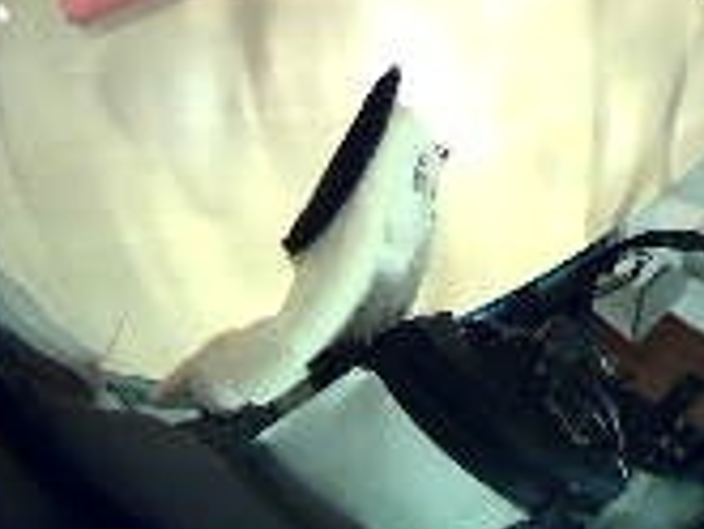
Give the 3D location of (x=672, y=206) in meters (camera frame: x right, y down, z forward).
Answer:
(0.419, -0.013, 0.327)

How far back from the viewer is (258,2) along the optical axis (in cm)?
15.1

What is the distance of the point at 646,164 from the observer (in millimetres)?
296

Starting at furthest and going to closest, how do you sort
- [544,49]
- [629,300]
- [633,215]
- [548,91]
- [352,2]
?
[629,300] > [633,215] > [548,91] > [544,49] > [352,2]

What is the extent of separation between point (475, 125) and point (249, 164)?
0.163m

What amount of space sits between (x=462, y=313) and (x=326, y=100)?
0.856 ft

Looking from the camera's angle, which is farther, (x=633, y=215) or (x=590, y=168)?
(x=633, y=215)

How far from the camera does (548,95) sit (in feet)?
0.691

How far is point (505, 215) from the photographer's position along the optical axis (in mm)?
284

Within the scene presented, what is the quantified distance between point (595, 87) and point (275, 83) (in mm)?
276

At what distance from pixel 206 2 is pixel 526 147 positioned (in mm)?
262

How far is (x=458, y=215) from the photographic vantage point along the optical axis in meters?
0.272

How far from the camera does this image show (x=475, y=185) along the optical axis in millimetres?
256

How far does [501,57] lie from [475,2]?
0.160ft

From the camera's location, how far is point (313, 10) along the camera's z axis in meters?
0.156

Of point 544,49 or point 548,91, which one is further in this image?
point 548,91

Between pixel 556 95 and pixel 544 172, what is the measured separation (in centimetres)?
7.6

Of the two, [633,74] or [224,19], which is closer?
[224,19]

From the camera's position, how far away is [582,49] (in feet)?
0.605

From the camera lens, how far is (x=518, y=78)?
19.7 centimetres

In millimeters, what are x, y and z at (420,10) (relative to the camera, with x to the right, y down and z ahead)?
(34, -151, 158)

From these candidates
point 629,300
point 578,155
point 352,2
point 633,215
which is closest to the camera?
point 352,2

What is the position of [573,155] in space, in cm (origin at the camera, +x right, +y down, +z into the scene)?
(20.7, -8.3, 25.8)
